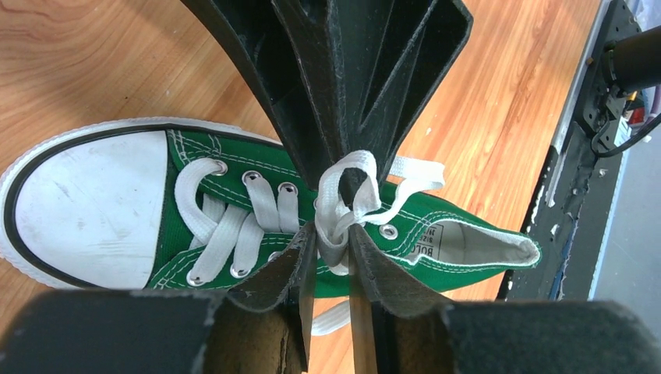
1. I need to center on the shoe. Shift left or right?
left
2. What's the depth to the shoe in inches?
roughly 5.1 inches
